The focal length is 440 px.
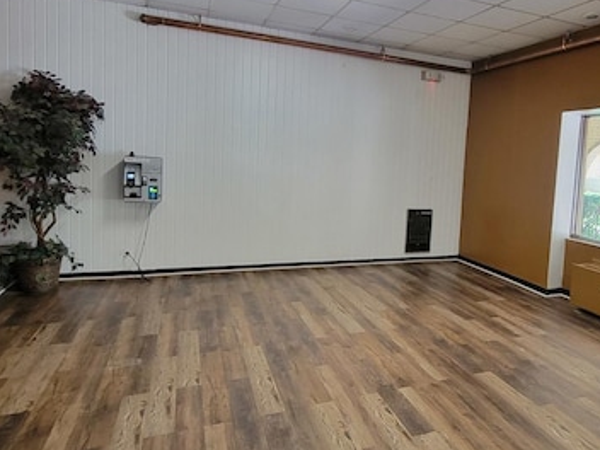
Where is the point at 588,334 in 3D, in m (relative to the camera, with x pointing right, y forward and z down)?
(2.62, 3.64, 1.00)

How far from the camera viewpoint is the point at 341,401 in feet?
9.03

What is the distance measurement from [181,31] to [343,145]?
230cm

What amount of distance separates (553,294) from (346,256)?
8.71 feet

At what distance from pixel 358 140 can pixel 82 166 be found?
3.15 m

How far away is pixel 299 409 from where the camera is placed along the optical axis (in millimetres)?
2685

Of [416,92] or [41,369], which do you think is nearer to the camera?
[41,369]

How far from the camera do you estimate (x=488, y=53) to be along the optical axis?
5363 mm

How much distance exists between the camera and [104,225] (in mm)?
5286

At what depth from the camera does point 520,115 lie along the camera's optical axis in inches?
199

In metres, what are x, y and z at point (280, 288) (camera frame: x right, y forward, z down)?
(-0.16, 4.99, 0.68)

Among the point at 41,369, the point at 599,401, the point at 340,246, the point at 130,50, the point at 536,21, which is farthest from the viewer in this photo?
the point at 340,246

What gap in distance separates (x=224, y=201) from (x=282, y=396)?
3111 mm

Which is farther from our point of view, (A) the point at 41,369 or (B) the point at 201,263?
(B) the point at 201,263

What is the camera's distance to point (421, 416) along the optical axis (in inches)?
101

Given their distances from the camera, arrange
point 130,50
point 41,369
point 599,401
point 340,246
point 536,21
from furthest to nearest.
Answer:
point 340,246 → point 130,50 → point 536,21 → point 41,369 → point 599,401

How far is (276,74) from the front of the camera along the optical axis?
17.7 ft

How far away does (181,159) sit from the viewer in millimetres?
5339

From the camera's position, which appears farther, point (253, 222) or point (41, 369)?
point (253, 222)

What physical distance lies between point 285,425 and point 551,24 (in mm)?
4357

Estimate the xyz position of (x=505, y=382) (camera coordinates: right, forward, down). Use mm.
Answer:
(1429, 2900, 1081)

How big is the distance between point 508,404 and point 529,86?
12.9ft

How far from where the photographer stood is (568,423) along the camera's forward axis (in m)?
2.42
